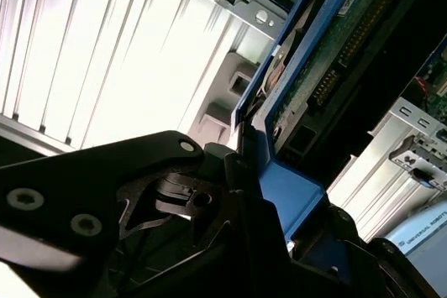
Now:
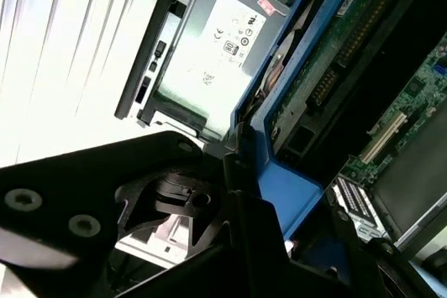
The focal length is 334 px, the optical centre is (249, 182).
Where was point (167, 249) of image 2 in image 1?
hidden
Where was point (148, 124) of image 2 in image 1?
[232, 3]
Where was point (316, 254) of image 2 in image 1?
on the gripper
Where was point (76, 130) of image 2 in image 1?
[117, 61]
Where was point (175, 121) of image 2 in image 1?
out of view
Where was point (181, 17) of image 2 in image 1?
out of view
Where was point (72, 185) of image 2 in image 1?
on the gripper
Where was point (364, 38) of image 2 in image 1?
on the gripper
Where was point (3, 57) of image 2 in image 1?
out of view
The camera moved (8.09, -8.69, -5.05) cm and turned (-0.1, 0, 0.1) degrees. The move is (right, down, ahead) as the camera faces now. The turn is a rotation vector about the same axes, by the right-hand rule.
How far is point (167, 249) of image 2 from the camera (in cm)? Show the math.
Match in image 1: hidden, so can't triangulate
Depth by eye ≈ 61.7 cm
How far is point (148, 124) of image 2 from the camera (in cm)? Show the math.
Match in image 1: (232, 3)
Lens distortion: small
Corrected for the turn = (232, 3) rotated by (0.1, 0, -0.1) degrees = (232, 2)
Parallax in y = 2 - 124 = -122 px
Pixels from centre = 2 - 182 = -180 px
Depth = (focal length × move down - pixels from centre × move ahead) / parallax = (334 × (-8.69) - (-180) × (-5.05)) / (-122) = (-2902.46 - 909) / (-122) = -3811.46 / (-122) = 31.2 cm
